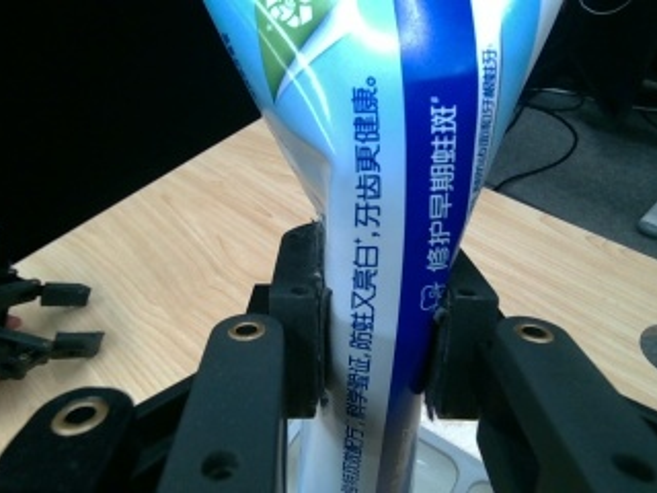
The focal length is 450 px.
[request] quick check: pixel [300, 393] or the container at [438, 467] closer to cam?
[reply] pixel [300, 393]
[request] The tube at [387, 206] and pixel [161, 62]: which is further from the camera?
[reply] pixel [161, 62]
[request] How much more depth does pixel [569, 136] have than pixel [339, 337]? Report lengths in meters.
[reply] 1.467 m
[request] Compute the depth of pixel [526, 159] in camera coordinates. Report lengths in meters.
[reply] 1.492 m
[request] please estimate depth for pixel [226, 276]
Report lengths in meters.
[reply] 0.442 m
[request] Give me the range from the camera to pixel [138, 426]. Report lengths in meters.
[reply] 0.063 m
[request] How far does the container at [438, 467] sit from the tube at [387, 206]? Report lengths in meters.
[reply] 0.175 m
